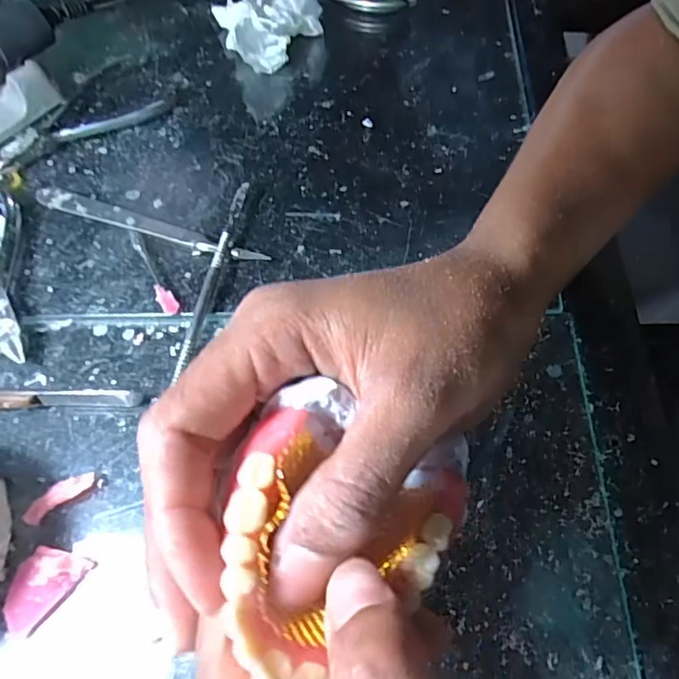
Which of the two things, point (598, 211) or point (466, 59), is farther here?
point (466, 59)

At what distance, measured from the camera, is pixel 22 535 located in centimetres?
23.2

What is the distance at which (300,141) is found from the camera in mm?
332

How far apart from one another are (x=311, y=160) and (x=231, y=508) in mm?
241

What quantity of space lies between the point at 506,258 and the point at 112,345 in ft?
0.637

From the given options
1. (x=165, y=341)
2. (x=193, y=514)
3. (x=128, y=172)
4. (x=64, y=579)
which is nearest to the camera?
(x=193, y=514)

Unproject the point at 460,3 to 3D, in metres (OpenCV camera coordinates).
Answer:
(0.093, -0.249, 0.383)

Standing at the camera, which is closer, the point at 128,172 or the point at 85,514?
the point at 85,514

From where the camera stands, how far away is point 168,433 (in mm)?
138

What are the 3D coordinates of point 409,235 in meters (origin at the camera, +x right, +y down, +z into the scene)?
(0.042, -0.057, 0.287)

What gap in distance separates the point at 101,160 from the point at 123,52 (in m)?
0.102

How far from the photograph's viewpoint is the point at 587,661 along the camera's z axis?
17.7 centimetres

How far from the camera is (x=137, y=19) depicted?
410 mm

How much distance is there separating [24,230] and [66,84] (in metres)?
0.122

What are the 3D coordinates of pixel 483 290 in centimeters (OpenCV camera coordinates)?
(4.3, -1.4, 14.9)

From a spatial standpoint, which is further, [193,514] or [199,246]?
[199,246]

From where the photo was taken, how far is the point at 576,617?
0.603ft

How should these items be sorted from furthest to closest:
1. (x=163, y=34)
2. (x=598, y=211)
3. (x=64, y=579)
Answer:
1. (x=163, y=34)
2. (x=64, y=579)
3. (x=598, y=211)

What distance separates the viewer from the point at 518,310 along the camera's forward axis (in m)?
0.153

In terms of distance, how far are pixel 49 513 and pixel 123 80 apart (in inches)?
10.88

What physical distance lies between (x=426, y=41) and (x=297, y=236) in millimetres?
190

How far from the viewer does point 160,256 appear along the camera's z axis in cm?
29.9

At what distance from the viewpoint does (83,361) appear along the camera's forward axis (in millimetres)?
271
